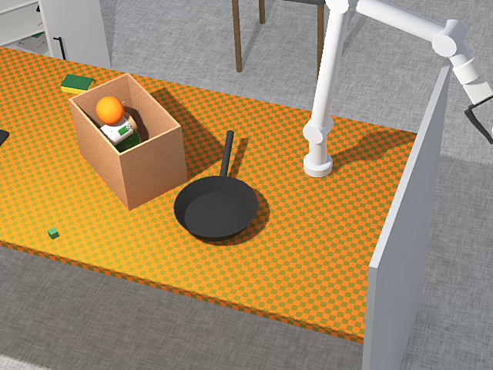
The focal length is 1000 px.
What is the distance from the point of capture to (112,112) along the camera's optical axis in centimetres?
286.3

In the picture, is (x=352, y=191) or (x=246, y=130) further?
(x=246, y=130)

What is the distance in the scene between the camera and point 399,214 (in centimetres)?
247.2

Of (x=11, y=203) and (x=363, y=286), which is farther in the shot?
(x=11, y=203)

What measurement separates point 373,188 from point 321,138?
0.23 meters

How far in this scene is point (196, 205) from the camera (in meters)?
2.87

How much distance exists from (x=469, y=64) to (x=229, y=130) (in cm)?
81.7

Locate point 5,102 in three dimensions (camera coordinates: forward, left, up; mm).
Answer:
(3238, 786, 269)

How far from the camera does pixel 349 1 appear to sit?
245.1 cm

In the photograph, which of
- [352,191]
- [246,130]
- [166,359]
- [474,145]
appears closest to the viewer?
[352,191]

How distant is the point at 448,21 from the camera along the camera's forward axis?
2.46m

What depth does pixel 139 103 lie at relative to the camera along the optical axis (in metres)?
2.99

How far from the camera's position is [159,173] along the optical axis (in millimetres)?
2850

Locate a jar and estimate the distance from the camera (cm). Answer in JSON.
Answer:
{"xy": [119, 129], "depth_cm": 292.2}

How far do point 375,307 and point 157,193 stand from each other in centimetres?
78.9

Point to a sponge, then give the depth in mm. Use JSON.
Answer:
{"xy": [76, 84], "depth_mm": 3241}

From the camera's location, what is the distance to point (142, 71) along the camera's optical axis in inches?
181.05

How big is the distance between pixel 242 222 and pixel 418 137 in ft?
1.83

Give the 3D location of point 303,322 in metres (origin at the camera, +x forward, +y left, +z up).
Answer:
(2.568, -0.148, -0.355)
